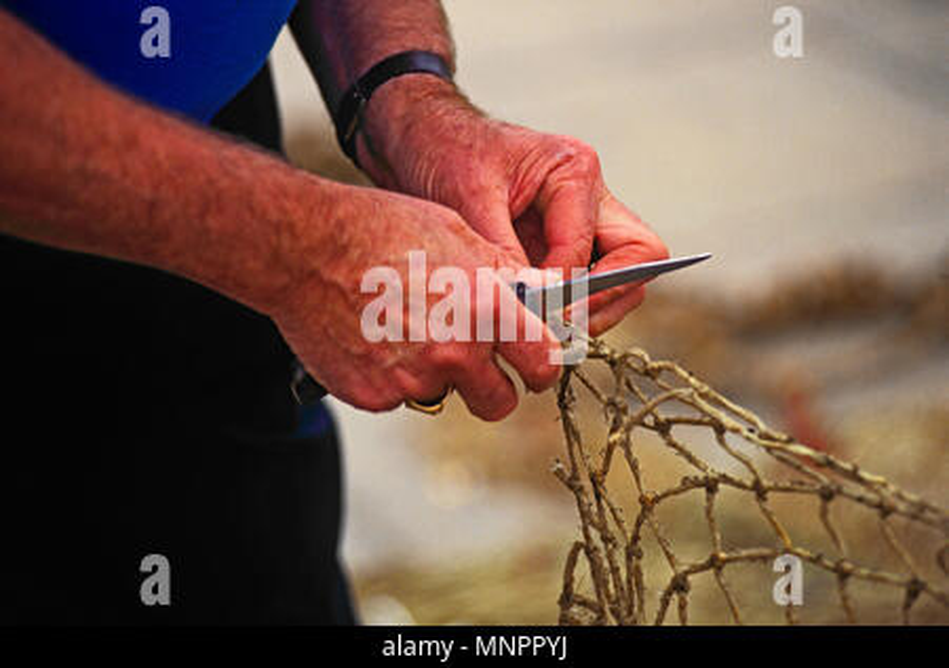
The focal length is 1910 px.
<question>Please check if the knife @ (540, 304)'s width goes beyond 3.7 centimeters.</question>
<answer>No</answer>
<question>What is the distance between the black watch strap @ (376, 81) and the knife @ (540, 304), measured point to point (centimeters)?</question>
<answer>~21.8 centimeters</answer>
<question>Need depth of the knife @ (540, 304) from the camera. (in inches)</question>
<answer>Estimated at 31.5 inches.</answer>
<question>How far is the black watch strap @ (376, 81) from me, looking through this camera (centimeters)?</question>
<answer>Approximately 96.9 centimeters.</answer>
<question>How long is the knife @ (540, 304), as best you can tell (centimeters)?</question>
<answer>Roughly 18.5 centimeters.</answer>
